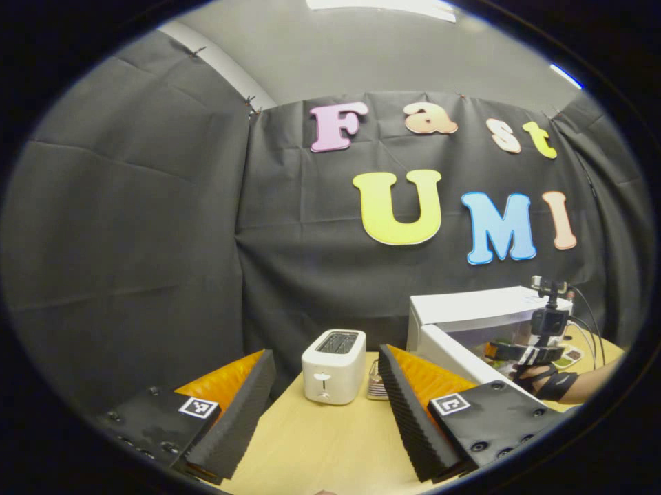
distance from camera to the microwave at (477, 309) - 45 cm
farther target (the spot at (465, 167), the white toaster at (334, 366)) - the spot at (465, 167)
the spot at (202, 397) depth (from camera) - 7 cm
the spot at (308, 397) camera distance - 45 cm
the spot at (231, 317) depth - 77 cm
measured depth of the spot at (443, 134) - 82 cm
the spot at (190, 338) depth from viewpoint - 56 cm
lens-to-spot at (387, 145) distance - 87 cm
